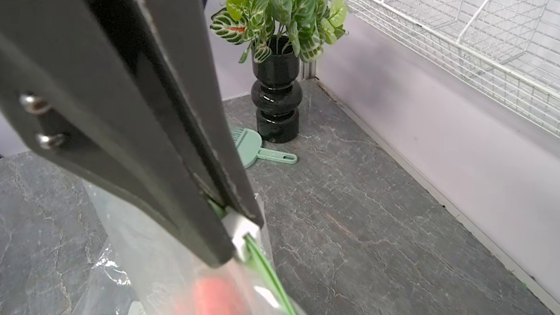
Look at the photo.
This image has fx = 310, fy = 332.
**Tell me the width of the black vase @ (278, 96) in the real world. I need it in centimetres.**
Around 9.8 cm across.

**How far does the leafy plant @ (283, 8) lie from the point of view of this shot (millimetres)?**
Looks like 472 mm.

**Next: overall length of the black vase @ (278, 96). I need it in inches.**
It comes to about 7.9 in.

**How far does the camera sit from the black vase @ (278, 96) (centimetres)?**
About 60.0 cm.

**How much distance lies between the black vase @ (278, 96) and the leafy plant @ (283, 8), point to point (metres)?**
Just about 0.162 m.

